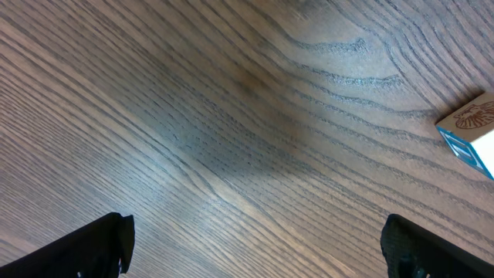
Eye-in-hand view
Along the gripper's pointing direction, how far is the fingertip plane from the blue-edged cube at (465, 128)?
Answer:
~0.048 metres
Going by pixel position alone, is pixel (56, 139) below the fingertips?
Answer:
no
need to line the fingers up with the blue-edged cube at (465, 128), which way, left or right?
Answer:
right
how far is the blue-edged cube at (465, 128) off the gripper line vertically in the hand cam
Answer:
up 0.020 metres
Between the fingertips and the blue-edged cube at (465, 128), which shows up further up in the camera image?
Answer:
the blue-edged cube at (465, 128)
